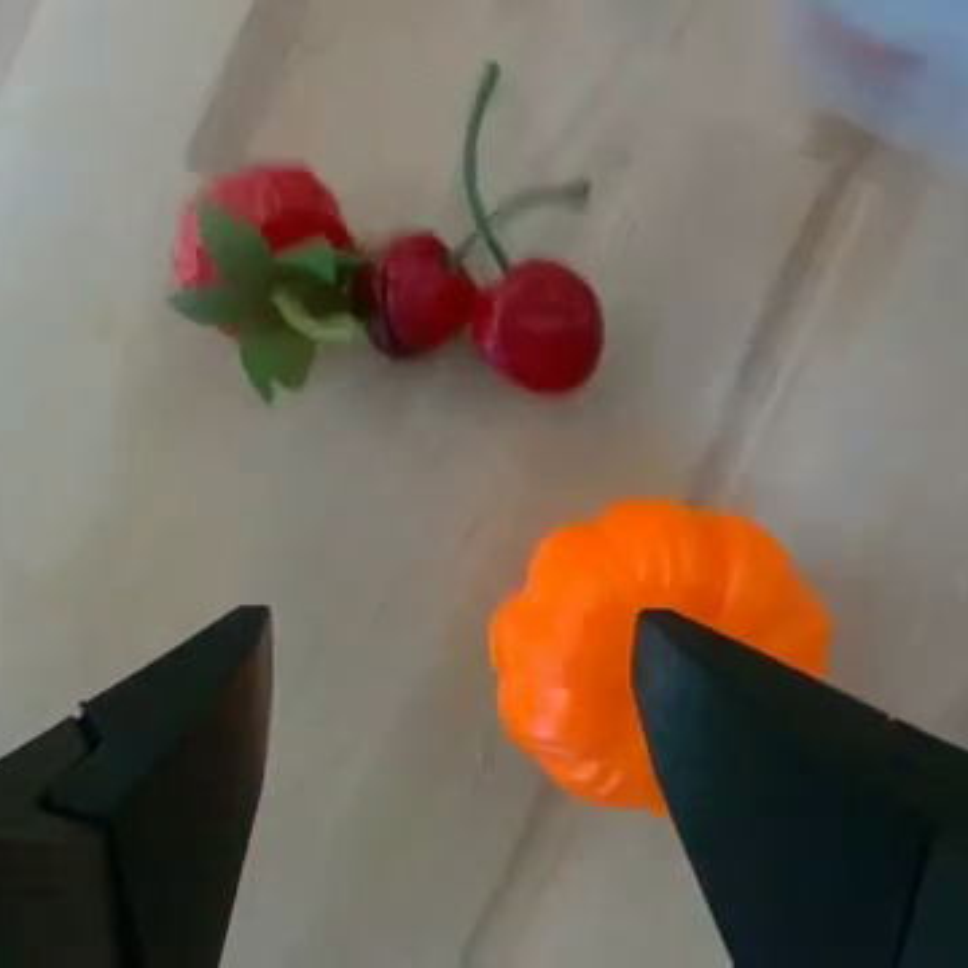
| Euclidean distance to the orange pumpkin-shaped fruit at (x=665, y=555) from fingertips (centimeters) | 4.1 |
